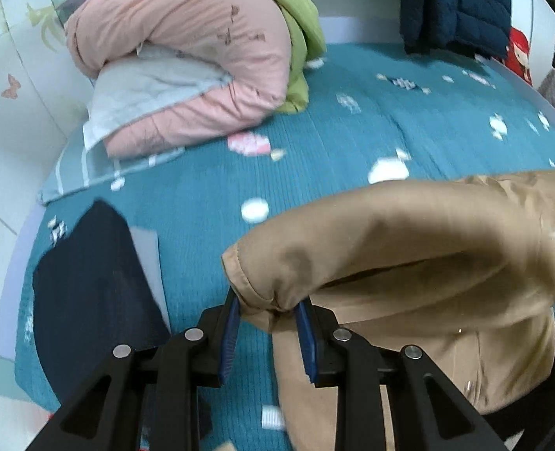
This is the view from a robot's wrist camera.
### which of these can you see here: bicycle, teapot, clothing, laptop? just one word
clothing

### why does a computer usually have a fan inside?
it moves air over the hot parts so they don't overheat.

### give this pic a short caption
sorting laundry on a bed

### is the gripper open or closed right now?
it's partly open, with a gap between its two black fingers.

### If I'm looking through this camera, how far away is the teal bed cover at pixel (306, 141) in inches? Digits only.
17.7

